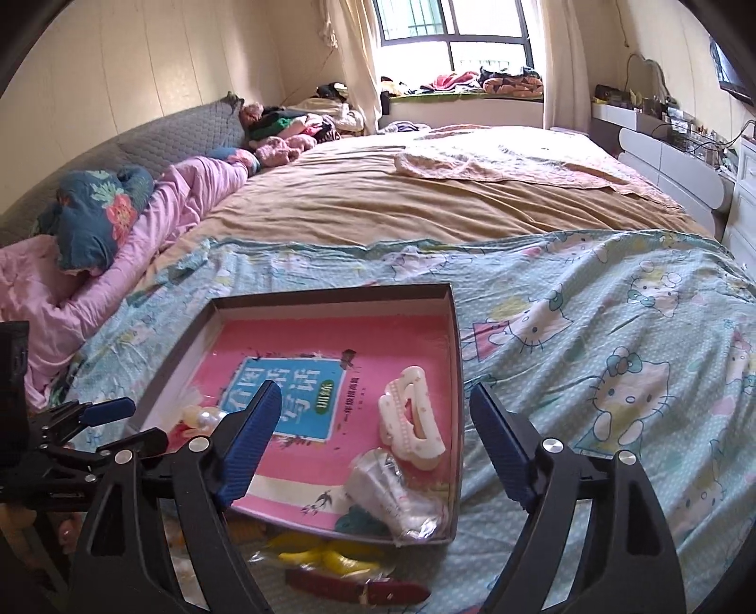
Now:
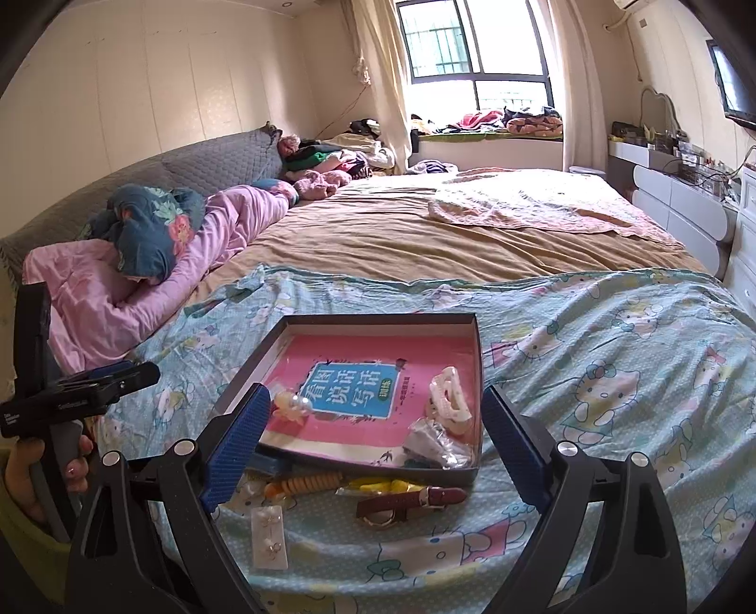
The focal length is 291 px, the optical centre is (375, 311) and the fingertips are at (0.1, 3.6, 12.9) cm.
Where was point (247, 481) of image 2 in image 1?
[163, 521]
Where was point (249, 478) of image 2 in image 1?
[164, 516]
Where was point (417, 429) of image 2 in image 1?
[363, 468]
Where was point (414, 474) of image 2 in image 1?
[355, 545]
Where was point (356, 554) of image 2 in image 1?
out of view
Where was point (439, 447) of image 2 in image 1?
[392, 503]
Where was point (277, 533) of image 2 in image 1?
[194, 594]
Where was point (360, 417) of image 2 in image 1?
[291, 438]
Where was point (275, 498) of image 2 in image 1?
[184, 551]
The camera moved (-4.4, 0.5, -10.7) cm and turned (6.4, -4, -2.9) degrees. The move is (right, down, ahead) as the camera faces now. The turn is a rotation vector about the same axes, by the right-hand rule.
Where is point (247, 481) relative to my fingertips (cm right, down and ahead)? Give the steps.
In image 1: (163, 521)
Lens distortion: too large to triangulate
Depth ≈ 24.9 cm
Right of the camera ≈ -13.6 cm
Down from the camera ≈ 18.3 cm
Offset = (right, down, depth) − fingertips = (-13.6, 18.3, 24.9) − (0.1, 3.6, 12.9) = (-13.7, 14.7, 12.0) cm
Is that point where the fingertips would close? no
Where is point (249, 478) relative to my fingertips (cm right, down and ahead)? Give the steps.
In image 1: (164, 516)
Lens distortion: too large to triangulate
Depth ≈ 25.1 cm
Right of the camera ≈ -13.4 cm
Down from the camera ≈ 17.8 cm
Offset = (right, down, depth) − fingertips = (-13.4, 17.8, 25.1) − (0.1, 3.6, 12.9) = (-13.5, 14.2, 12.2) cm
Is that point where the fingertips would close? no
